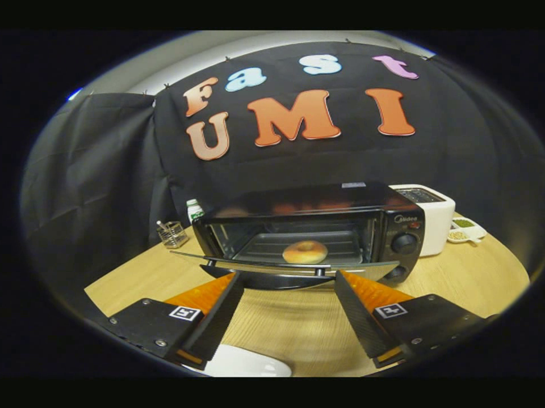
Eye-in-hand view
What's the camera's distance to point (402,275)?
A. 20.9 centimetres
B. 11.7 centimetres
A.

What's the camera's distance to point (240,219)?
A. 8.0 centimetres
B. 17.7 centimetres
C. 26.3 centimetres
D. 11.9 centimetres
C.

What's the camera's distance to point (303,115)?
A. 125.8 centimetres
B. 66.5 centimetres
B.

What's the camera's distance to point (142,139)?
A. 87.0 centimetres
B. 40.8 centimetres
A.

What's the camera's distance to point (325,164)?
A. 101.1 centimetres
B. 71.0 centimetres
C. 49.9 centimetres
B.

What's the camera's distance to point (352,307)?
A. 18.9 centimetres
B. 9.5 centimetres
B.

